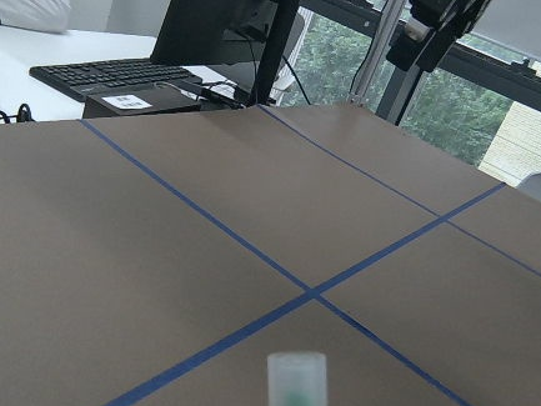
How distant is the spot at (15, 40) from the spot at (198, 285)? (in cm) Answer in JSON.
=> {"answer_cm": 99}
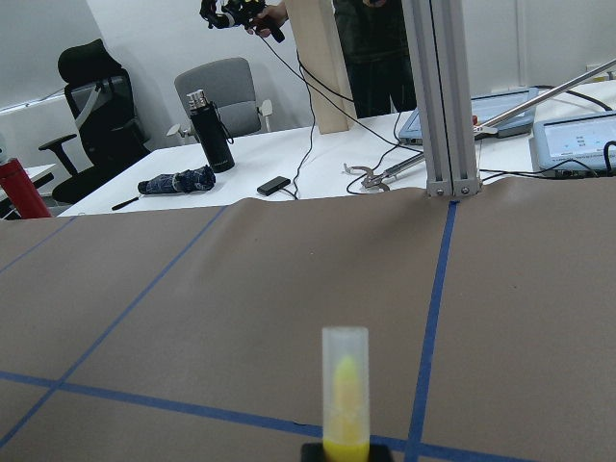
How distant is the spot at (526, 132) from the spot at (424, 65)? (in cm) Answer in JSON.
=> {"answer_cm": 54}
